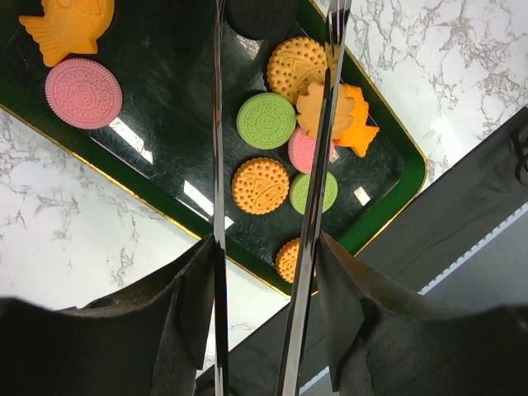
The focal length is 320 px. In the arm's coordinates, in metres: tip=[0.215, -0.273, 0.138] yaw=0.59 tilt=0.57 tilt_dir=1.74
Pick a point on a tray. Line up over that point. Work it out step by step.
Tray: pixel (154, 152)
Where the gripper would land: (227, 168)
Offset right in the image: about -0.055 m
Offset up in the image: about 0.017 m
Image right, in the arm's axes = (cos(yaw), sin(yaw)) = (cos(0.59), sin(0.59)) = (0.831, 0.556)
Image up, in the arm's axes = (-sin(yaw), cos(yaw)) = (-0.556, 0.831)
Move = offset right * image right + offset up * image up = -0.055 * (0.831, 0.556) + 0.017 * (-0.556, 0.831) = (-0.055, -0.016) m
Goal = tip + move = (0.215, -0.273) + (-0.055, -0.016) = (0.160, -0.289) m
Distance to move = sqrt((-0.055)^2 + (-0.016)^2) = 0.057 m
Lined up before moving (within 0.02 m)? 0.057 >= 0.02, so no
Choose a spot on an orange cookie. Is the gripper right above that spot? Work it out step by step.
Orange cookie: pixel (261, 181)
Where the gripper would land: (227, 168)
Offset right in the image: about 0.025 m
Offset up in the image: about -0.011 m
Image right, in the arm's axes = (cos(yaw), sin(yaw)) = (cos(0.59), sin(0.59)) = (0.831, 0.556)
Image up, in the arm's axes = (-sin(yaw), cos(yaw)) = (-0.556, 0.831)
Move = offset right * image right + offset up * image up = 0.025 * (0.831, 0.556) + (-0.011) * (-0.556, 0.831) = (0.027, 0.005) m
Goal = tip + move = (0.215, -0.273) + (0.027, 0.005) = (0.242, -0.268) m
Distance to move = sqrt(0.027^2 + 0.005^2) = 0.027 m
Lined up (within 0.02 m)? 0.027 >= 0.02, so no
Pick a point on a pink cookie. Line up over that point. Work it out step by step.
Pink cookie: pixel (83, 91)
Where the gripper would land: (227, 168)
Offset right in the image: about -0.092 m
Offset up in the image: about 0.062 m
Image right, in the arm's axes = (cos(yaw), sin(yaw)) = (cos(0.59), sin(0.59)) = (0.831, 0.556)
Image up, in the arm's axes = (-sin(yaw), cos(yaw)) = (-0.556, 0.831)
Move = offset right * image right + offset up * image up = -0.092 * (0.831, 0.556) + 0.062 * (-0.556, 0.831) = (-0.111, 0.000) m
Goal = tip + move = (0.215, -0.273) + (-0.111, 0.000) = (0.104, -0.273) m
Distance to move = sqrt((-0.111)^2 + 0.000^2) = 0.111 m
Lined up before moving (within 0.02 m)? 0.111 >= 0.02, so no
